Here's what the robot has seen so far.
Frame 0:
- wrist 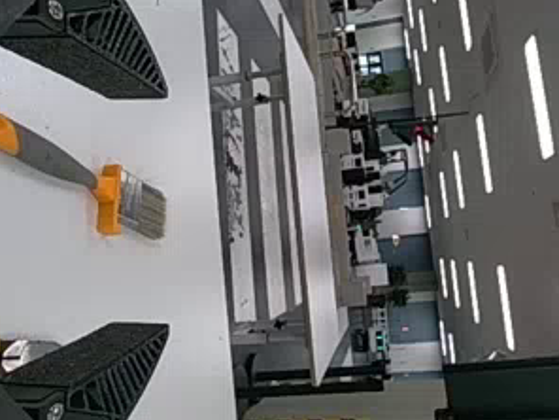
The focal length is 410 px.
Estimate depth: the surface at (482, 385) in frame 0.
1526 millimeters
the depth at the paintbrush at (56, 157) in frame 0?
321 millimeters
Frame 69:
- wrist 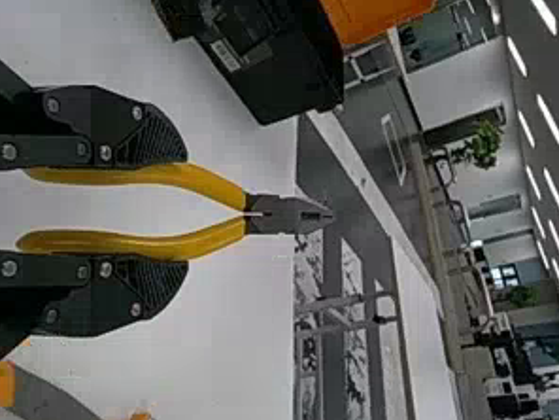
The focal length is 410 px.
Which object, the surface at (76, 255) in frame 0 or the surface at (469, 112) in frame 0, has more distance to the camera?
the surface at (469, 112) in frame 0
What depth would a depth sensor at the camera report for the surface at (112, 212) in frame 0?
378 millimeters
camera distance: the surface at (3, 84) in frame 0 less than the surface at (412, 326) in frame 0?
yes
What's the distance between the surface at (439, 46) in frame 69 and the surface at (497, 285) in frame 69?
7424 millimeters
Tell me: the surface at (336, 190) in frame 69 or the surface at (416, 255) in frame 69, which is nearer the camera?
the surface at (336, 190) in frame 69
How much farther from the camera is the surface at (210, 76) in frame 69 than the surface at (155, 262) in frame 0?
143 millimeters
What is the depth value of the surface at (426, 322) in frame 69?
1429 millimeters
